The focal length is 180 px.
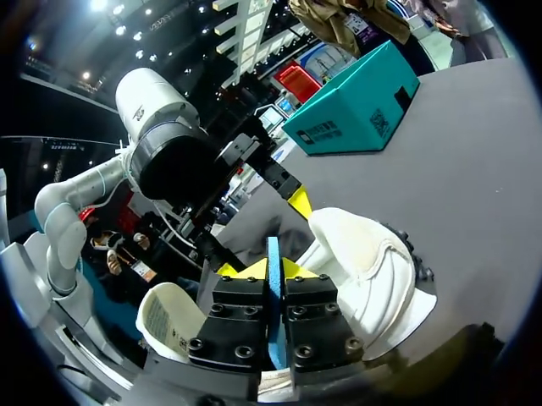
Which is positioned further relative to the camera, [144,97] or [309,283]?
[144,97]

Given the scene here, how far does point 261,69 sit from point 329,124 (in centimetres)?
818.1

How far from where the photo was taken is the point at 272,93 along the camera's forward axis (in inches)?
262.86

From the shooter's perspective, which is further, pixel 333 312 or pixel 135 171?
pixel 135 171

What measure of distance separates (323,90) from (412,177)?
0.56 meters

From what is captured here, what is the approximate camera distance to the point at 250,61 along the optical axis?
20.761ft

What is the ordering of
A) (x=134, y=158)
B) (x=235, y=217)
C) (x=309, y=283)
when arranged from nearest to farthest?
(x=309, y=283) → (x=134, y=158) → (x=235, y=217)

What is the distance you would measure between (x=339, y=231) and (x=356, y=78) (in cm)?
29.4

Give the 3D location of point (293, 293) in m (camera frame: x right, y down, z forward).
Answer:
(0.009, 0.045, 0.074)

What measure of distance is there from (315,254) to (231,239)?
57.3 cm

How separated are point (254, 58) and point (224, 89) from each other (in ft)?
6.96

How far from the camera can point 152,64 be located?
3634 millimetres

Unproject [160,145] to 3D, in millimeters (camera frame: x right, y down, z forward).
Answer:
(-82, -36, 106)

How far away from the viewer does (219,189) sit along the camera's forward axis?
0.590 ft

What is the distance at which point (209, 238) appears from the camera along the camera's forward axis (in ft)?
0.60

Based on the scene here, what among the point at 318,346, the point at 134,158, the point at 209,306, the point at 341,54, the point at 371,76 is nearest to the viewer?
the point at 318,346

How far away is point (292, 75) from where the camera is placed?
6.20m

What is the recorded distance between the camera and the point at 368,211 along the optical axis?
224 millimetres

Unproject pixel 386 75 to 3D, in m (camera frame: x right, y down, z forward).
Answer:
(0.234, -0.250, 0.259)

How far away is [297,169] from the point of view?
2.003ft

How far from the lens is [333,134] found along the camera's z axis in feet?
1.24

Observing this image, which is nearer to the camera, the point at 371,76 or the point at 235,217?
the point at 371,76

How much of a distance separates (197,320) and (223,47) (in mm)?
7957
